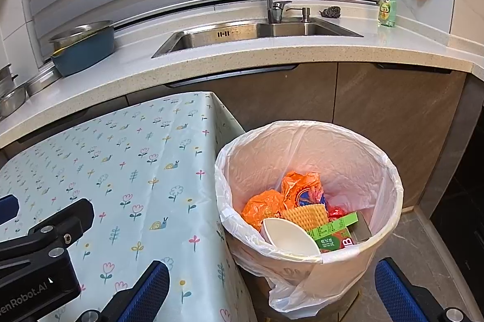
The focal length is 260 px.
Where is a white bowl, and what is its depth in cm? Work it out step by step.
Location: (283, 234)
Edges: (262, 225), (318, 248)
Size in the image = √((318 - 262)² + (248 - 225)²) = 61 px
Physical size ≈ 7.5 cm
Depth = focal length × physical size / size in the image = 260 × 7.5 / 61 = 32.0 cm
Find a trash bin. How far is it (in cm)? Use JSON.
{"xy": [359, 178], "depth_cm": 40.2}
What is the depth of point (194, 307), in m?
0.185
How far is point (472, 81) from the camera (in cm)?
59.0
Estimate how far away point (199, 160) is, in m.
0.317
